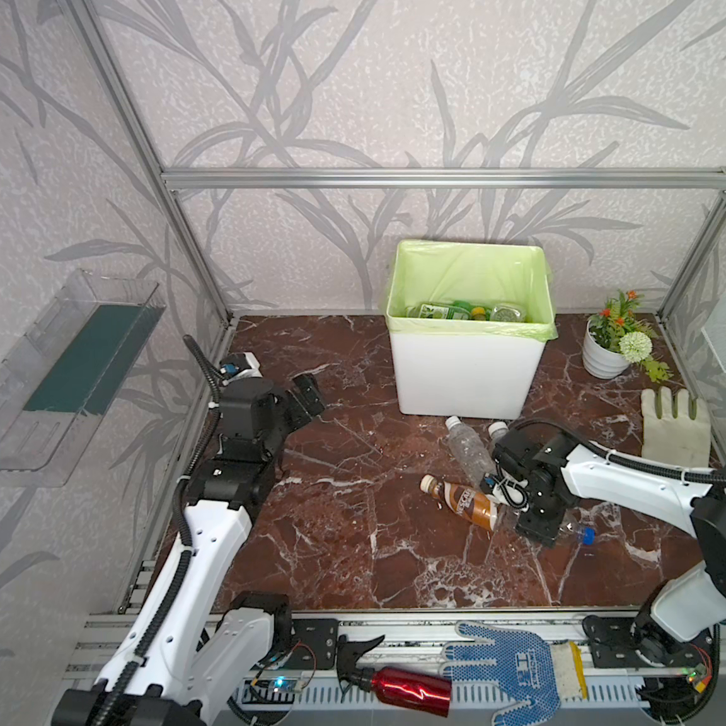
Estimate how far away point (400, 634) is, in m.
0.766
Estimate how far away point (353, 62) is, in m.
0.828
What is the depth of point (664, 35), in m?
0.802
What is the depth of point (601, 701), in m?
0.706
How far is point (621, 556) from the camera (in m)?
0.847
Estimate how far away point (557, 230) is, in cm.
110.3
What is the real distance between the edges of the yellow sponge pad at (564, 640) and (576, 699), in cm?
7.7
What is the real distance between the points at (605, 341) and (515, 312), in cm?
29.4
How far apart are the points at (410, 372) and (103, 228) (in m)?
0.612
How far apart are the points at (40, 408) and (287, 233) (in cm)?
61.2
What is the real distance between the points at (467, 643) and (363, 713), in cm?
18.5
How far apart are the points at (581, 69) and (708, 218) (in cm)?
47.3
